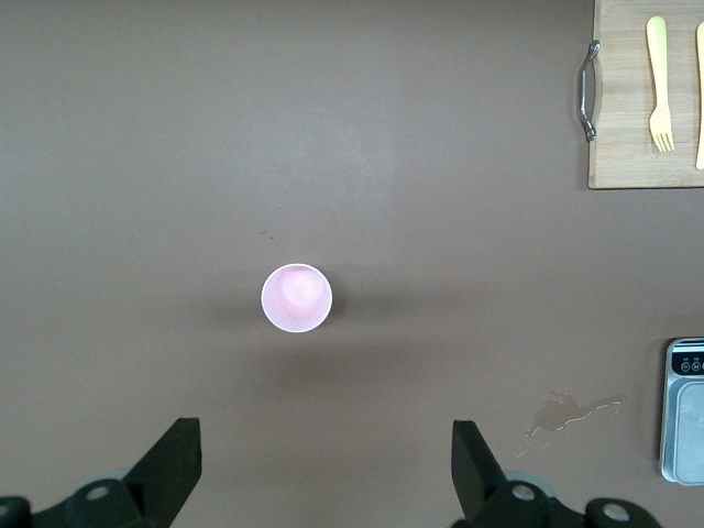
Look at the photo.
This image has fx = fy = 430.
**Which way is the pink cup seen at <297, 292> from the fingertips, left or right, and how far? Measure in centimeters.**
left: 6.3 cm

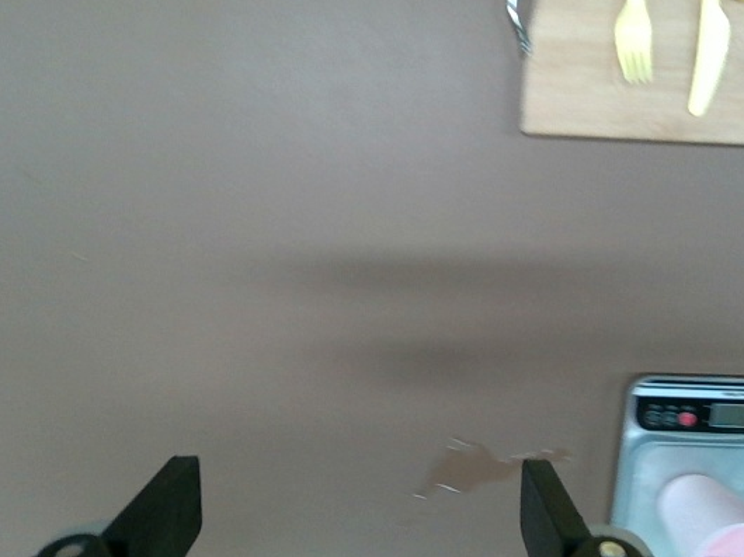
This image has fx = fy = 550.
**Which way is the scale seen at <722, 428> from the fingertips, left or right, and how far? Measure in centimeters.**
right: 29.3 cm

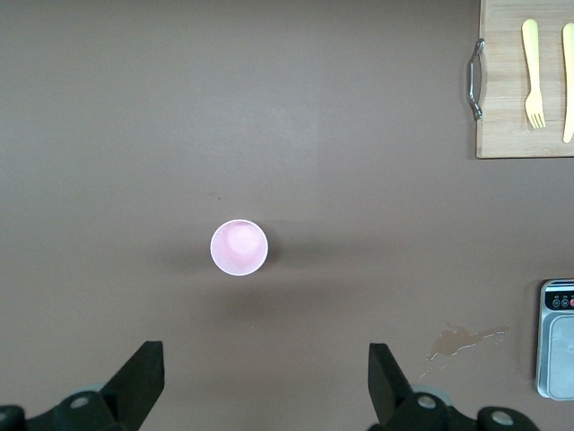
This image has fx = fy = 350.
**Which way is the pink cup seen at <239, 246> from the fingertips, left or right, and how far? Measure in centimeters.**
left: 6.8 cm

